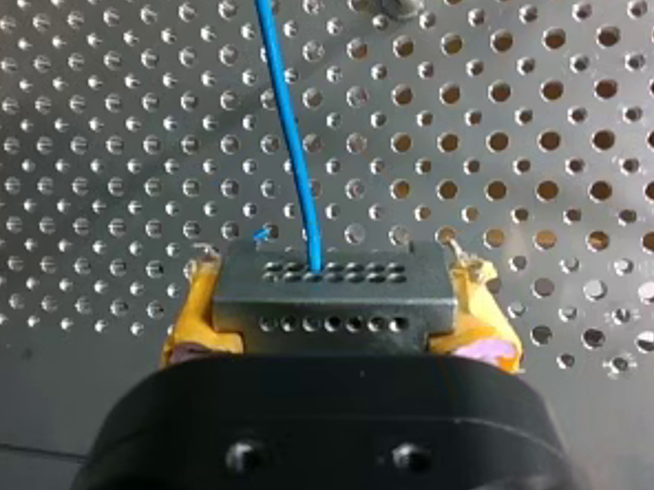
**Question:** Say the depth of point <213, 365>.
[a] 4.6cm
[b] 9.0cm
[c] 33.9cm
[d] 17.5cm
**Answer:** [b] 9.0cm

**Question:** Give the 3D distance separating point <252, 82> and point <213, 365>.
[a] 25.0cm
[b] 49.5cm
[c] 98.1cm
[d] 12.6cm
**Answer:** [a] 25.0cm

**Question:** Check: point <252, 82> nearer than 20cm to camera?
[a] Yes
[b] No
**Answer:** [b] No

